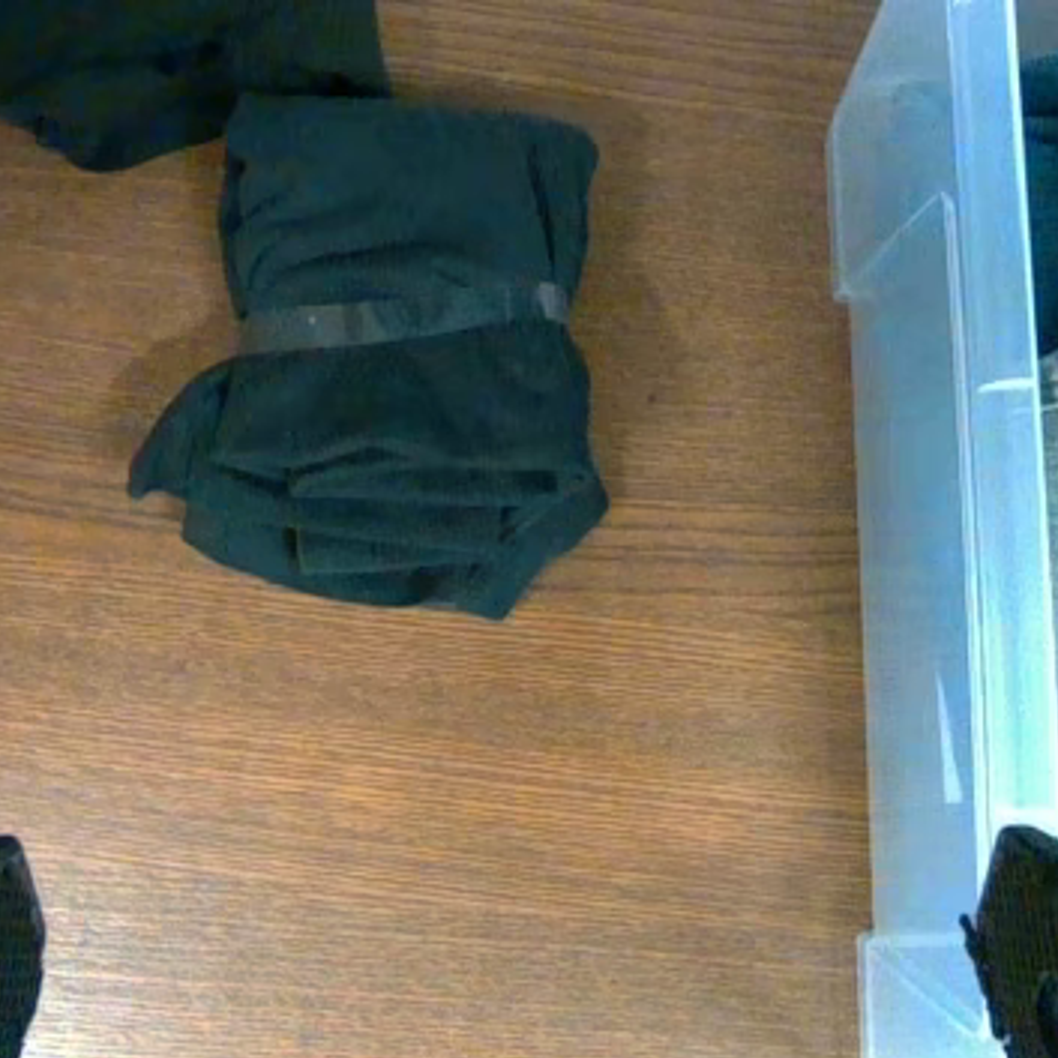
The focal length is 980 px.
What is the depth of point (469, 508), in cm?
28.9
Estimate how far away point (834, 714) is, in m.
0.32
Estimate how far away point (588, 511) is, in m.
0.31
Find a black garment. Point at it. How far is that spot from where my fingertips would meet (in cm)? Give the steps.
Where the fingertips would meet: at (508, 887), depth ≈ 9.5 cm
Black garment: at (379, 466), depth ≈ 28.2 cm
Forward = object depth − fingertip depth = 28.2 − 9.5 = 18.7 cm
Right of the fingertips ≈ -3.9 cm
Down from the fingertips ≈ -5.6 cm
Straight-line distance = √(forward² + right² + down²) = √(18.7² + (-3.9)² + (-5.6)²) = 19.9 cm
